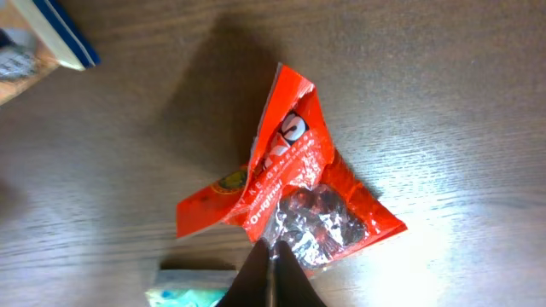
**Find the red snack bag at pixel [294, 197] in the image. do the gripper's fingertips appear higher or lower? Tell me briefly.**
The gripper's fingertips are lower in the image.

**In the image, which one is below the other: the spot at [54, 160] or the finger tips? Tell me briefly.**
The finger tips appear below the spot at [54, 160] in the image.

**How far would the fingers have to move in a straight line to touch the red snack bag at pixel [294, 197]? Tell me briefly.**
I estimate 8 cm.

